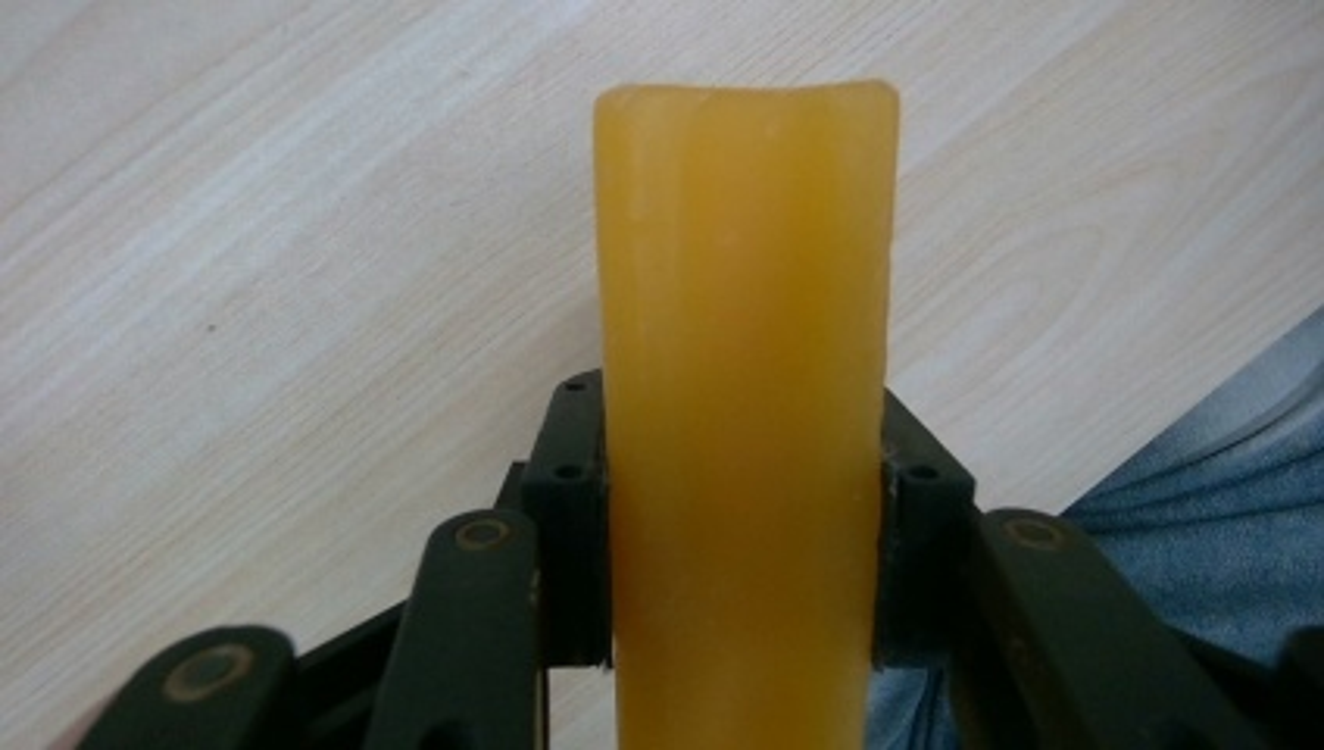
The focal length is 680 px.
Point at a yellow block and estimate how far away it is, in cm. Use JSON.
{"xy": [747, 176], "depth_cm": 6.8}
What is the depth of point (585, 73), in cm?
17.0
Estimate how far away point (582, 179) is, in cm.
17.3
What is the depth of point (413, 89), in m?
0.164
